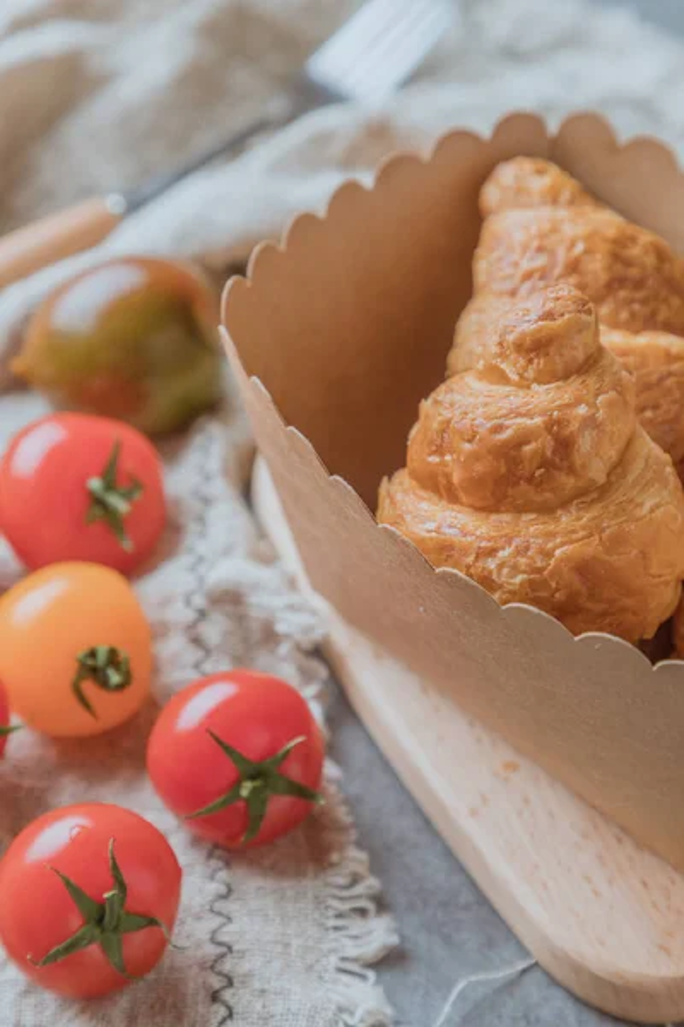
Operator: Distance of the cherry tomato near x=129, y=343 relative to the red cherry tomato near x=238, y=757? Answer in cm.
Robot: 11.1
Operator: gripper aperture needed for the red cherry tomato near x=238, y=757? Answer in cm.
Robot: 3.1
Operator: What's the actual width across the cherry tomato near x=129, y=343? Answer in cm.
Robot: 3.4
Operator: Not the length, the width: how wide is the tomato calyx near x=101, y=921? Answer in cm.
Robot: 2.2
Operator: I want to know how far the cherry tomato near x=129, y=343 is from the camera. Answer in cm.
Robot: 39.6
